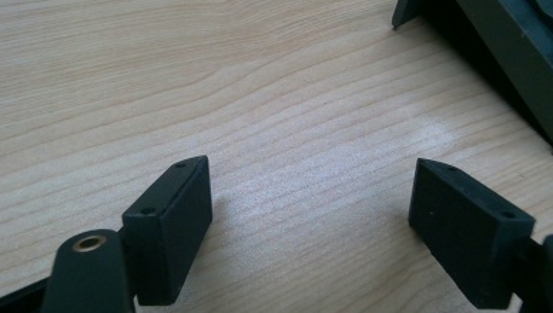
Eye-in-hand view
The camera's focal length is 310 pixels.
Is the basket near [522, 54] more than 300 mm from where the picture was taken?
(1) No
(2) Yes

(1) No

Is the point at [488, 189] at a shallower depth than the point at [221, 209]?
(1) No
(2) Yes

(2) Yes

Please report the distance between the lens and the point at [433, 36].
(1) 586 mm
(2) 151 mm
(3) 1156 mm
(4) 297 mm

(2) 151 mm

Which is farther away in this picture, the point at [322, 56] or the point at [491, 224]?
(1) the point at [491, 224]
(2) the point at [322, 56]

(2) the point at [322, 56]

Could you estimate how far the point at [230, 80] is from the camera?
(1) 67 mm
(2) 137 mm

(2) 137 mm

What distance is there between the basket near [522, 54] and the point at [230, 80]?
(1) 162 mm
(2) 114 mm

(2) 114 mm

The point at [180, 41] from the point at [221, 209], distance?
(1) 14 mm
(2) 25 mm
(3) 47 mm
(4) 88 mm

(4) 88 mm

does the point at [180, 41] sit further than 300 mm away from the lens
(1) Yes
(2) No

(2) No

